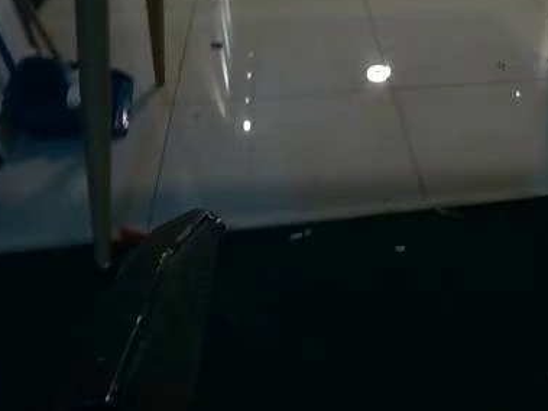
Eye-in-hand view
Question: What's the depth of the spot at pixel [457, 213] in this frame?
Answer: 1.14 m

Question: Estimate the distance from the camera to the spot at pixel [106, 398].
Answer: 0.07 m

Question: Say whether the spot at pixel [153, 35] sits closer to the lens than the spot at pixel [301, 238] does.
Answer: no

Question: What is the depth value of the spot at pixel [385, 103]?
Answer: 1.43 m

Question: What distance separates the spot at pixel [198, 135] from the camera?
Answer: 1.40 m

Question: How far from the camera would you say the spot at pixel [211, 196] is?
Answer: 1.25 m

